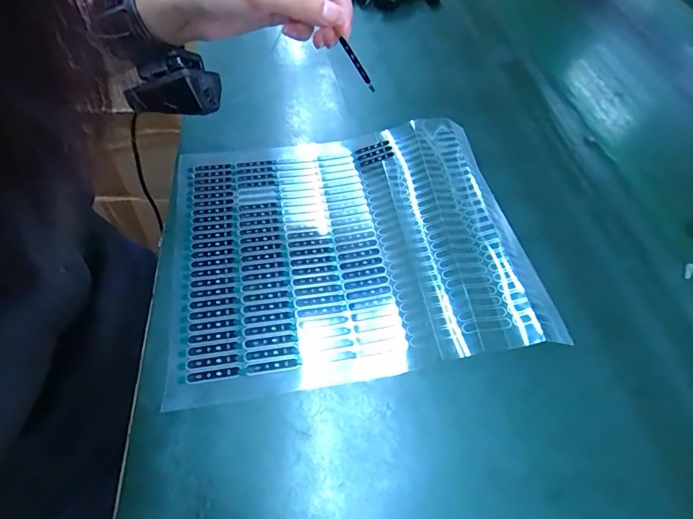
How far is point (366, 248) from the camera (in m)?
0.335
